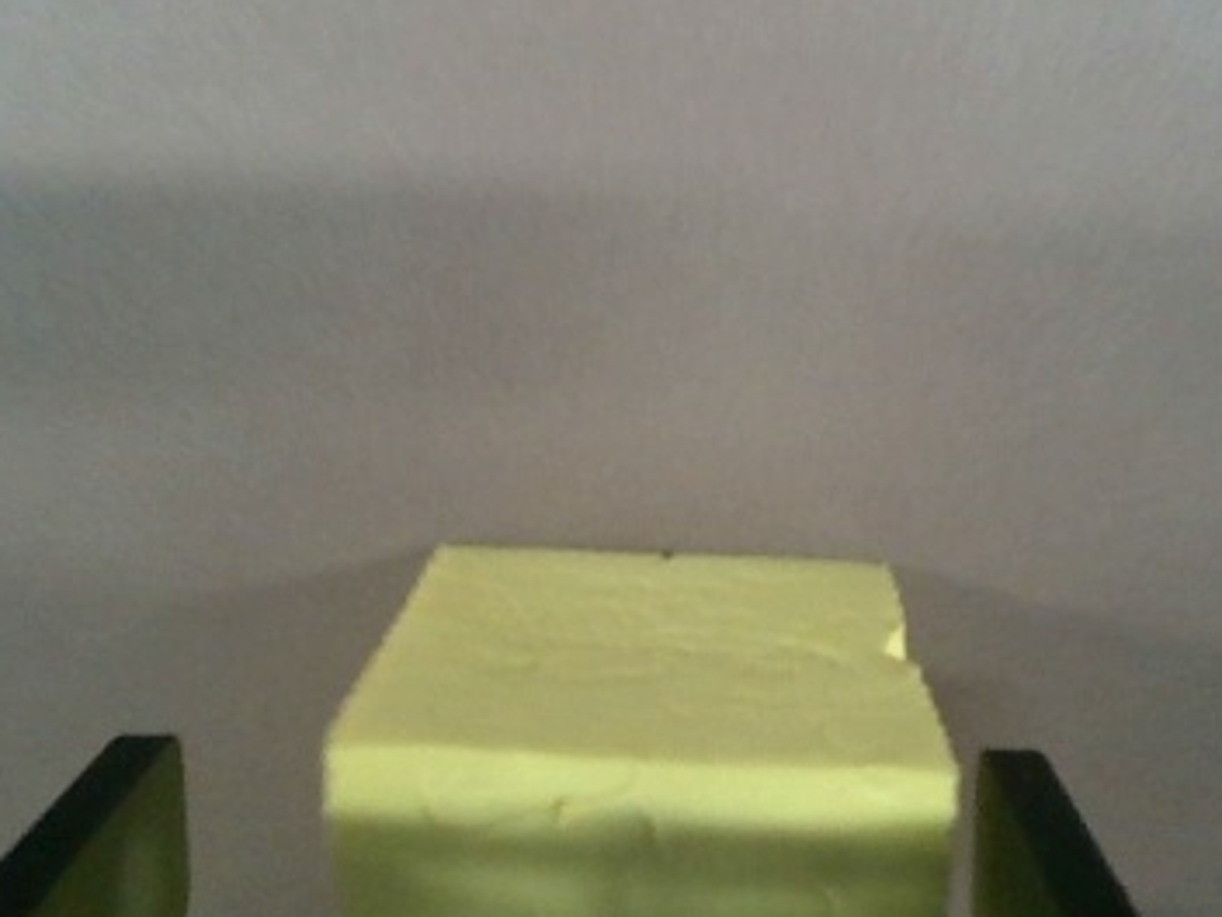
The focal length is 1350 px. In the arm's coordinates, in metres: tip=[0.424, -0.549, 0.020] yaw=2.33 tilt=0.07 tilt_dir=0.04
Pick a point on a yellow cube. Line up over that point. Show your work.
Yellow cube: at (643, 838)
Spot straight below the gripper: (582, 818)
Error right in the picture ≈ 0.009 m
Error up in the picture ≈ 0.016 m
Picture right, in the arm's axes = (cos(yaw), sin(yaw)) = (cos(2.33), sin(2.33)) = (-0.688, 0.725)
Picture up, in the arm's axes = (-sin(yaw), cos(yaw)) = (-0.725, -0.688)
Move = error right × picture right + error up × picture up = 0.009 × (-0.688, 0.725) + 0.016 × (-0.725, -0.688) = (-0.018, -0.004) m
Goal = tip + move = (0.424, -0.549) + (-0.018, -0.004) = (0.406, -0.553) m
Distance to move = √((-0.018)² + (-0.004)²) = 0.018 m
Lined up before moving (within 0.02 m)? 0.018 < 0.02, so yes
